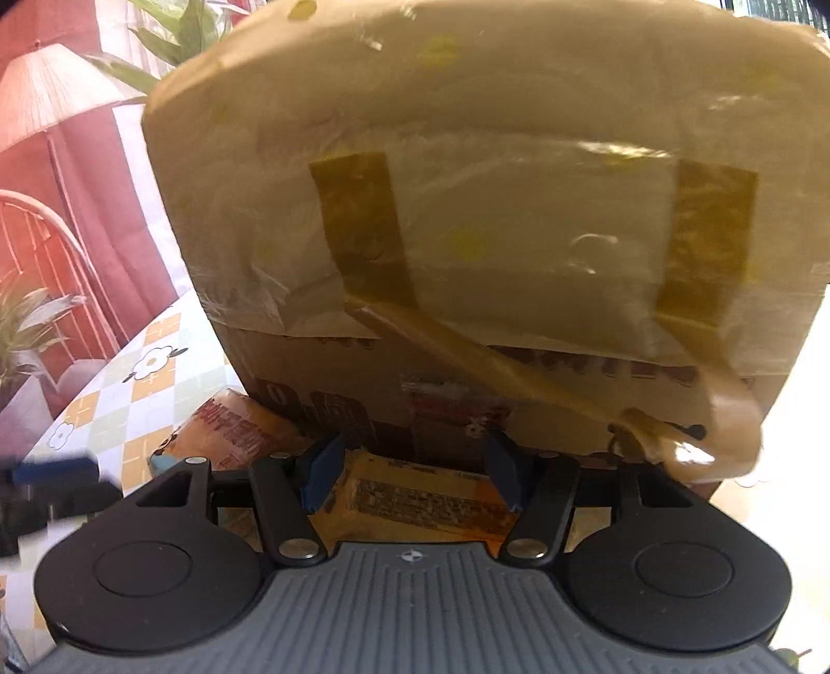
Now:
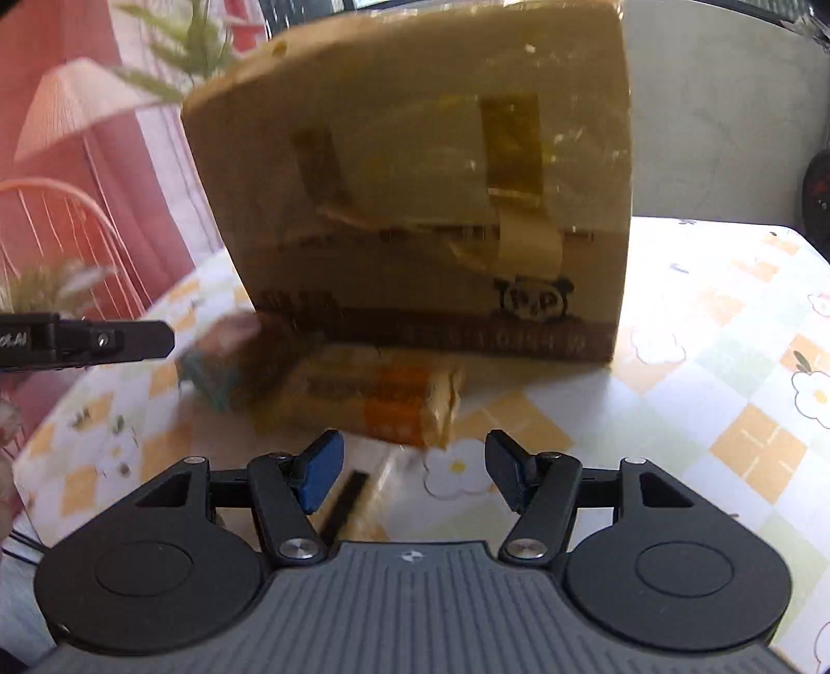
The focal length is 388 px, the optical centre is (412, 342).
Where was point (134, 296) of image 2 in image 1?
[106, 330]
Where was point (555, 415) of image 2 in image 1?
hidden
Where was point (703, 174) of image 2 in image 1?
hidden
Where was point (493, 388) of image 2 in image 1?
hidden
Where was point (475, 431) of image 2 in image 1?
hidden
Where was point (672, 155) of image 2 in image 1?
hidden
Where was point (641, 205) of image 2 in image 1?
hidden
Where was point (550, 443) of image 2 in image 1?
hidden
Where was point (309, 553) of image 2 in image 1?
on the gripper
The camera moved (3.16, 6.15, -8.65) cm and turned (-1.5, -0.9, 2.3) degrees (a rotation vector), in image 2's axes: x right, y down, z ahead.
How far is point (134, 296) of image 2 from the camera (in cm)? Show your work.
Match in image 1: (106, 330)
Lens distortion: too large to triangulate
Depth by eye ≈ 48.9 cm
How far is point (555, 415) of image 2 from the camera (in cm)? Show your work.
Match in image 1: hidden, so can't triangulate
Depth by eye ≈ 23.1 cm
